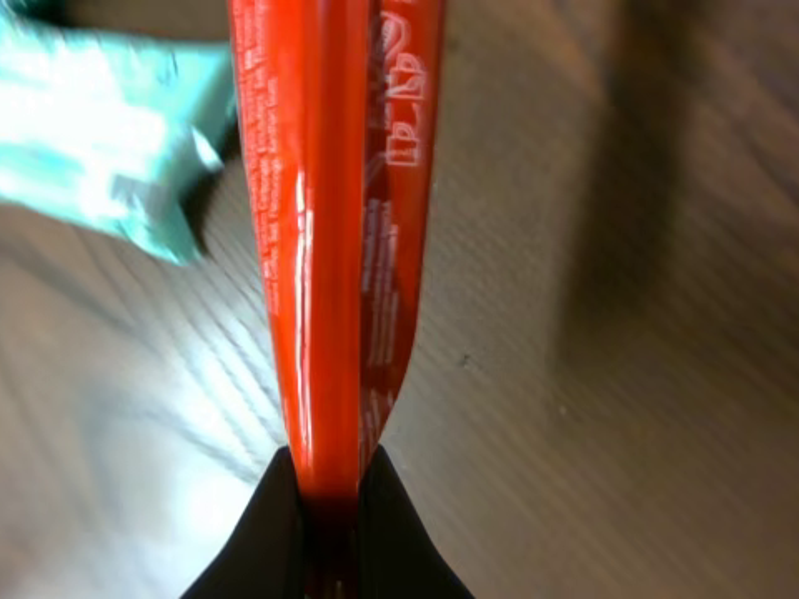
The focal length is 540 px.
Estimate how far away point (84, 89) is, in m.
0.20
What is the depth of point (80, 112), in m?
0.20
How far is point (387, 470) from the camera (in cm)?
8.6
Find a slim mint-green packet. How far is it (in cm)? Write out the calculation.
Position in the image: (100, 108)
Opposite edges: (63, 219), (114, 33)
Size in pixels = √((114 − 63)² + (219 − 33)²) = 193 px
True size ≈ 7.3 cm
Distance = focal length × true size ÷ size in pixels = 540 × 7.3 ÷ 193 = 20.4 cm
